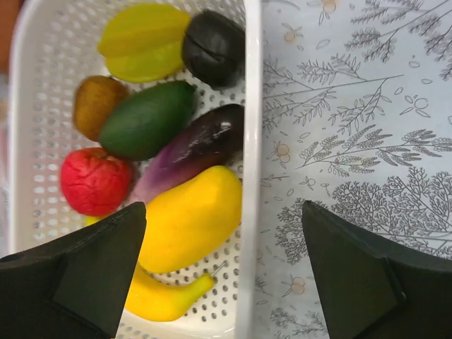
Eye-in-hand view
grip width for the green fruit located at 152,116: 5.1 centimetres.
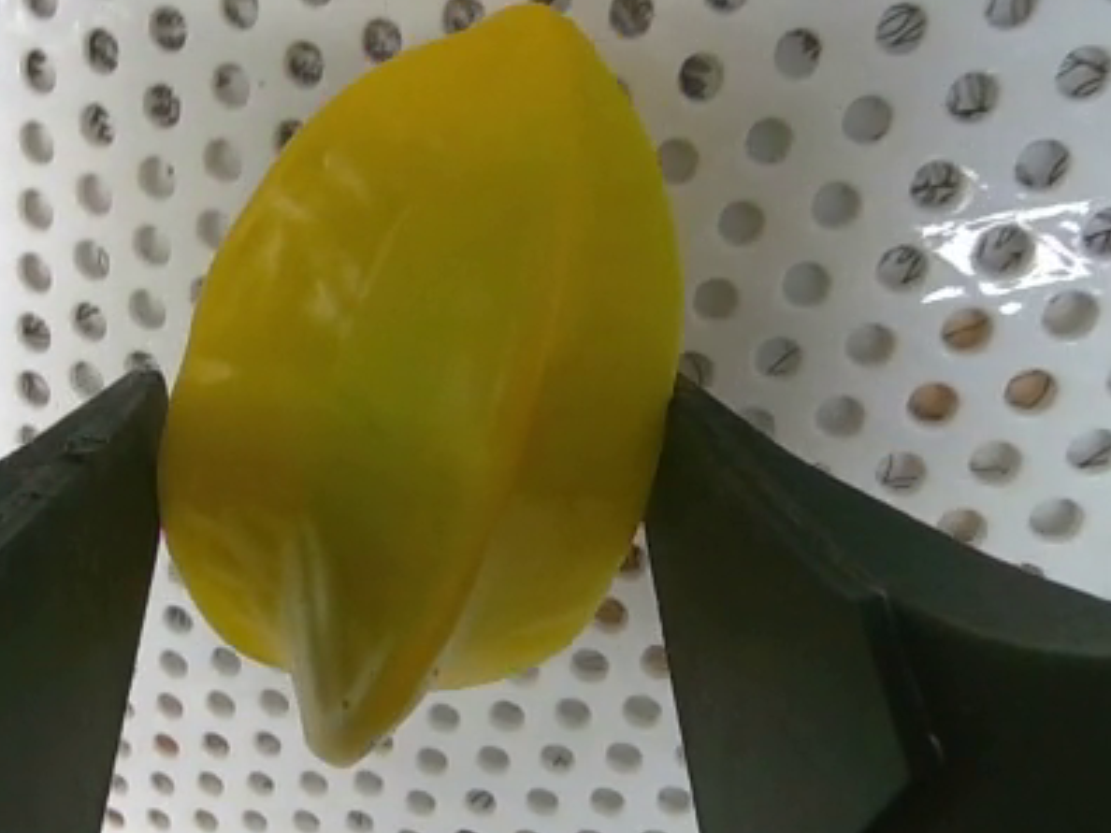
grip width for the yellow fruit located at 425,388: 6.7 centimetres.
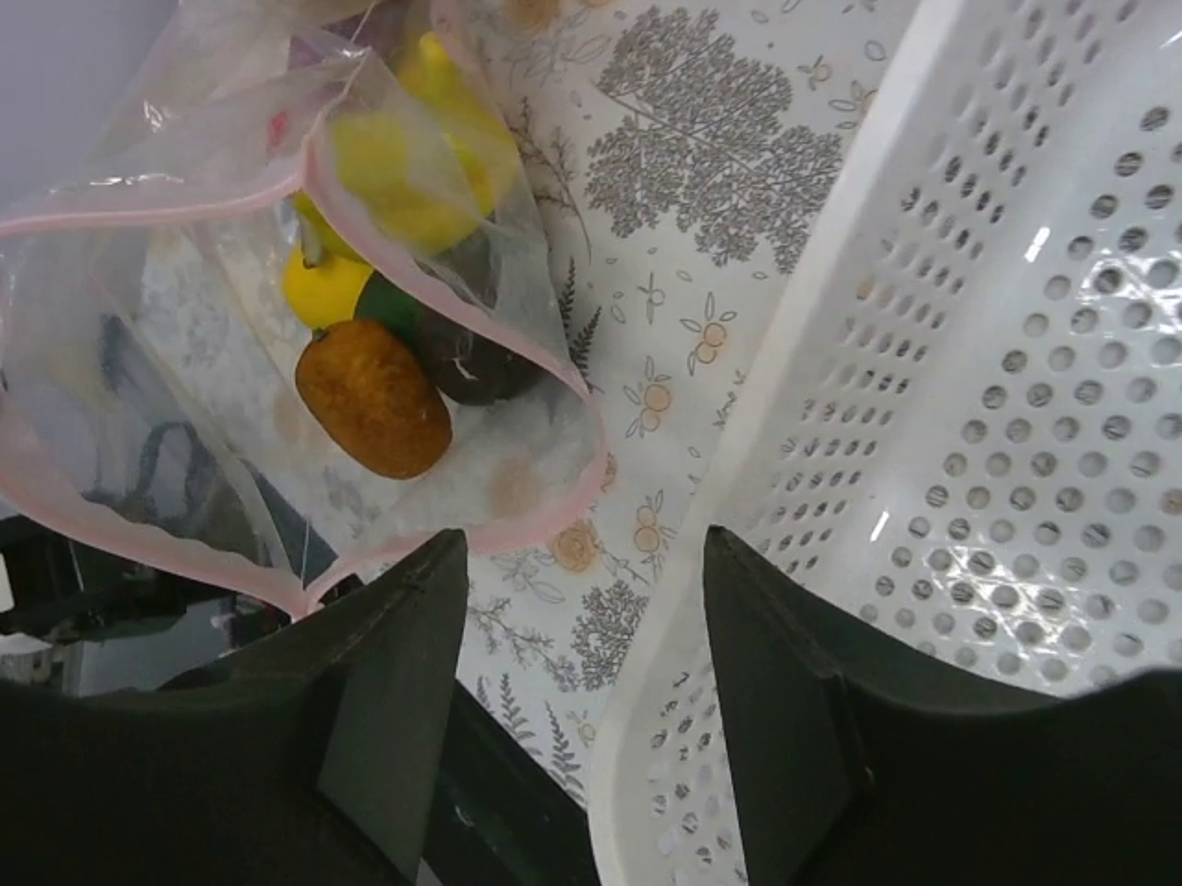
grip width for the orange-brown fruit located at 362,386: 4.4 centimetres.
